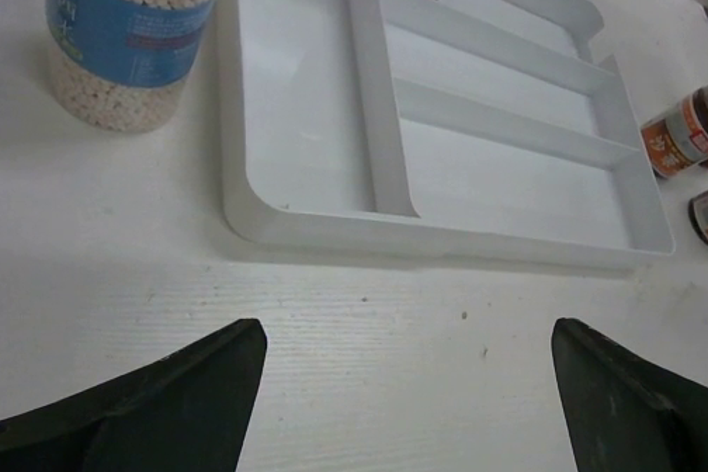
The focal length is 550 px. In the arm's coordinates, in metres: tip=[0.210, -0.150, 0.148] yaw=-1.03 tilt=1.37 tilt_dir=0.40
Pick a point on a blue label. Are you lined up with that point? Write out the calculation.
Blue label: pixel (129, 44)
Where the gripper would land if it went straight down: (247, 415)
Error right in the picture ≈ -0.085 m
Error up in the picture ≈ 0.126 m
Picture right, in the arm's axes = (cos(yaw), sin(yaw)) = (cos(-1.03), sin(-1.03)) = (0.515, -0.857)
Picture up, in the arm's axes = (-sin(yaw), cos(yaw)) = (0.857, 0.515)
Move = error right × picture right + error up × picture up = -0.085 × (0.515, -0.857) + 0.126 × (0.857, 0.515) = (0.064, 0.138) m
Goal = tip + move = (0.210, -0.150) + (0.064, 0.138) = (0.274, -0.012) m
Distance to move = √(0.064² + 0.138²) = 0.152 m
Lined up (within 0.02 m)? 0.152 ≥ 0.02, so no
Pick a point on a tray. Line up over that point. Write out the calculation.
Tray: pixel (488, 143)
Where the gripper would land if it went straight down: (247, 415)
Error right in the picture ≈ 0.152 m
Error up in the picture ≈ 0.219 m
Picture right, in the arm's axes = (cos(yaw), sin(yaw)) = (cos(-1.03), sin(-1.03)) = (0.515, -0.857)
Picture up, in the arm's axes = (-sin(yaw), cos(yaw)) = (0.857, 0.515)
Move = error right × picture right + error up × picture up = 0.152 × (0.515, -0.857) + 0.219 × (0.857, 0.515) = (0.266, -0.017) m
Goal = tip + move = (0.210, -0.150) + (0.266, -0.017) = (0.476, -0.167) m
Distance to move = √(0.266² + (-0.017)²) = 0.267 m
Lined up already (within 0.02 m)? 0.267 ≥ 0.02, so no
